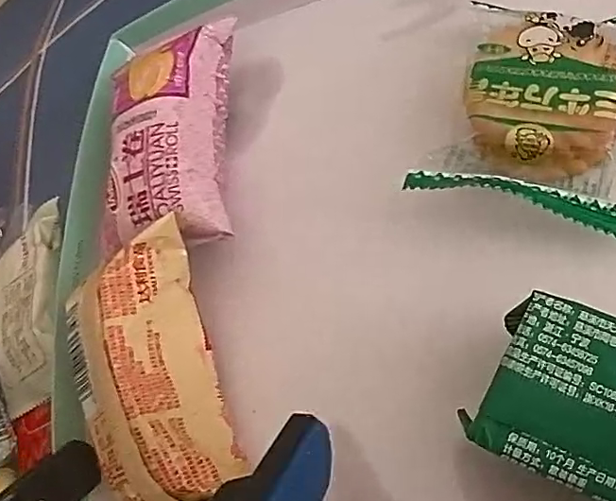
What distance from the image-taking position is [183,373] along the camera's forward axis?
176 millimetres

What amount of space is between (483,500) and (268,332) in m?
0.09

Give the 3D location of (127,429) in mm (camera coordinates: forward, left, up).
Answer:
(164, 57, -51)

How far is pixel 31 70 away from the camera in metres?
0.37

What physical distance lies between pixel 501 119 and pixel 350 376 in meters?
0.09

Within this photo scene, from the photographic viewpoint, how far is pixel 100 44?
0.32m

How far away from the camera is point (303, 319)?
192 millimetres

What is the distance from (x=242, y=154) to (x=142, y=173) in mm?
45

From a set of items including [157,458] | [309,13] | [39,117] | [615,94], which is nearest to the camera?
[615,94]

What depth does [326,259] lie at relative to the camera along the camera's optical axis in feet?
0.64

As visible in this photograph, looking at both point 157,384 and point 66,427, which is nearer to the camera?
point 157,384

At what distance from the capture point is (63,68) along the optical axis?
0.34 metres

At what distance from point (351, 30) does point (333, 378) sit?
0.442ft

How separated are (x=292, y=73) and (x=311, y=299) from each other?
0.313ft

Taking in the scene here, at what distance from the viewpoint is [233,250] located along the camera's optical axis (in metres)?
0.22

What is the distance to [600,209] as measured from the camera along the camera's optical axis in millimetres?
142

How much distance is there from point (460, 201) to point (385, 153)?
0.112 ft

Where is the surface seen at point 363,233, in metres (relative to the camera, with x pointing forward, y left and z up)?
(0.190, -0.018, 0.006)

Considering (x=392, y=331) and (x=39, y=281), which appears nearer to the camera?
(x=392, y=331)

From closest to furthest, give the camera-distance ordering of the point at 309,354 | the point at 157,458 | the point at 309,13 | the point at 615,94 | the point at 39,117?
1. the point at 615,94
2. the point at 157,458
3. the point at 309,354
4. the point at 309,13
5. the point at 39,117

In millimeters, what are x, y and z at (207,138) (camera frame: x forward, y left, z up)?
(207, 38, 40)

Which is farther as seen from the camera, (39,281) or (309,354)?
(39,281)

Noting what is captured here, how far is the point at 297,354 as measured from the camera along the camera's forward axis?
0.620ft
